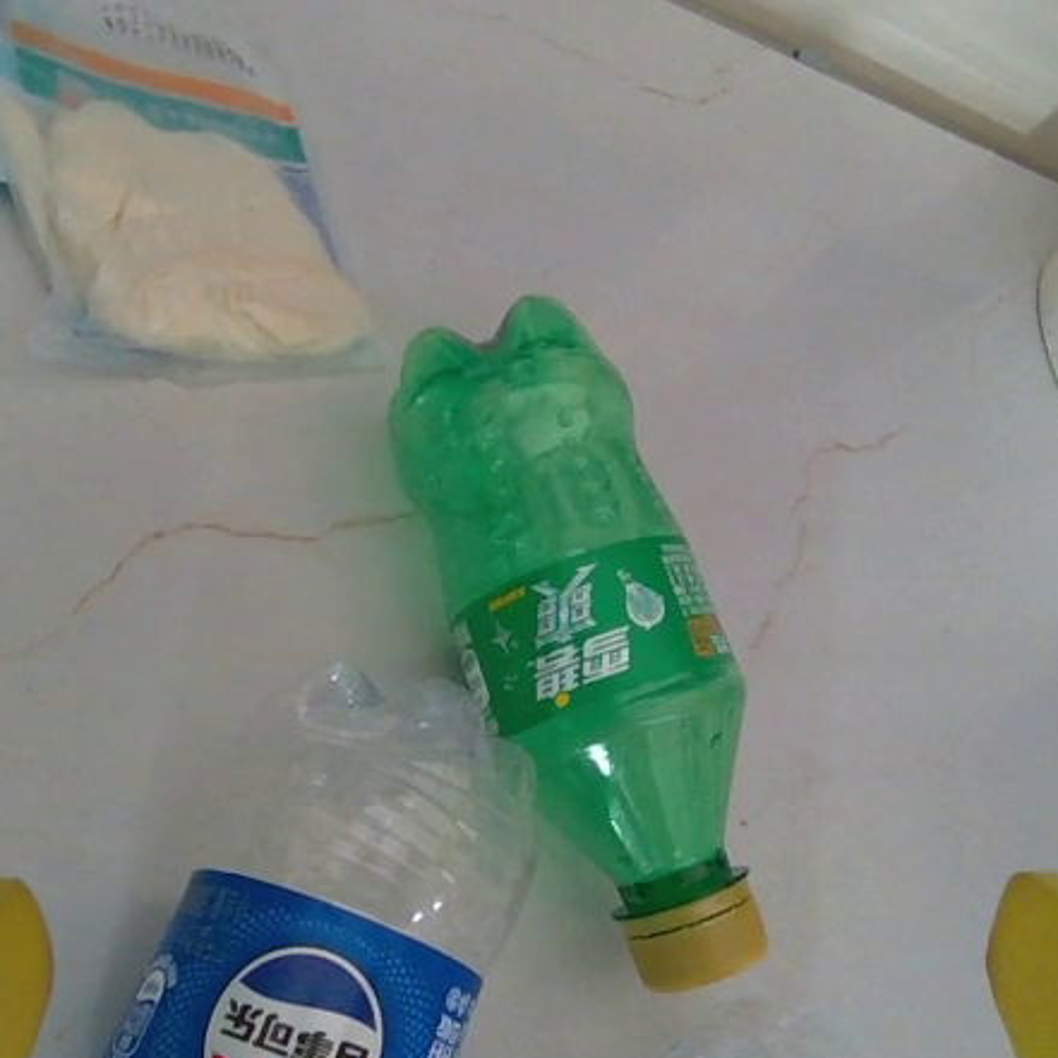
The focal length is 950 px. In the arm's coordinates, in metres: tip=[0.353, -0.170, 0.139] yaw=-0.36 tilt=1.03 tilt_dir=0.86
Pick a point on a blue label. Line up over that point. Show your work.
Blue label: at (289, 1020)
Where the gripper would land: (306, 975)
Offset right in the picture: about -0.002 m
Offset up in the picture: about -0.006 m
Picture right, in the arm's axes = (cos(yaw), sin(yaw)) = (cos(-0.36), sin(-0.36)) = (0.936, -0.352)
Picture up, in the arm's axes = (-sin(yaw), cos(yaw)) = (0.352, 0.936)
Move = offset right * picture right + offset up * picture up = -0.002 * (0.936, -0.352) + (-0.006) * (0.352, 0.936) = (-0.004, -0.005) m
Goal = tip + move = (0.353, -0.170) + (-0.004, -0.005) = (0.349, -0.175) m
Distance to move = sqrt((-0.004)^2 + (-0.005)^2) = 0.006 m
Lined up to begin with (within 0.02 m)? 0.006 < 0.02, so yes
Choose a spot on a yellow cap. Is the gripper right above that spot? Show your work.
Yellow cap: at (704, 941)
Where the gripper would land: (306, 975)
Offset right in the picture: about 0.091 m
Offset up in the picture: about 0.011 m
Picture right, in the arm's axes = (cos(yaw), sin(yaw)) = (cos(-0.36), sin(-0.36)) = (0.936, -0.352)
Picture up, in the arm's axes = (-sin(yaw), cos(yaw)) = (0.352, 0.936)
Move = offset right * picture right + offset up * picture up = 0.091 * (0.936, -0.352) + 0.011 * (0.352, 0.936) = (0.089, -0.022) m
Goal = tip + move = (0.353, -0.170) + (0.089, -0.022) = (0.442, -0.192) m
Distance to move = sqrt(0.089^2 + (-0.022)^2) = 0.092 m
Lined up (within 0.02 m)? 0.092 >= 0.02, so no
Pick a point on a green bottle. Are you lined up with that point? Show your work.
Green bottle: at (598, 660)
Where the gripper would land: (306, 975)
Offset right in the picture: about 0.056 m
Offset up in the picture: about 0.063 m
Picture right, in the arm's axes = (cos(yaw), sin(yaw)) = (cos(-0.36), sin(-0.36)) = (0.936, -0.352)
Picture up, in the arm's axes = (-sin(yaw), cos(yaw)) = (0.352, 0.936)
Move = offset right * picture right + offset up * picture up = 0.056 * (0.936, -0.352) + 0.063 * (0.352, 0.936) = (0.075, 0.039) m
Goal = tip + move = (0.353, -0.170) + (0.075, 0.039) = (0.428, -0.131) m
Distance to move = sqrt(0.075^2 + 0.039^2) = 0.085 m
Lined up (within 0.02 m)? 0.085 >= 0.02, so no
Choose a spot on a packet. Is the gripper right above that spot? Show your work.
Packet: at (149, 137)
Where the gripper would land: (306, 975)
Offset right in the picture: about -0.051 m
Offset up in the picture: about 0.206 m
Picture right, in the arm's axes = (cos(yaw), sin(yaw)) = (cos(-0.36), sin(-0.36)) = (0.936, -0.352)
Picture up, in the arm's axes = (-sin(yaw), cos(yaw)) = (0.352, 0.936)
Move = offset right * picture right + offset up * picture up = -0.051 * (0.936, -0.352) + 0.206 * (0.352, 0.936) = (0.025, 0.211) m
Goal = tip + move = (0.353, -0.170) + (0.025, 0.211) = (0.378, 0.041) m
Distance to move = sqrt(0.025^2 + 0.211^2) = 0.212 m
Lined up (within 0.02 m)? 0.212 >= 0.02, so no
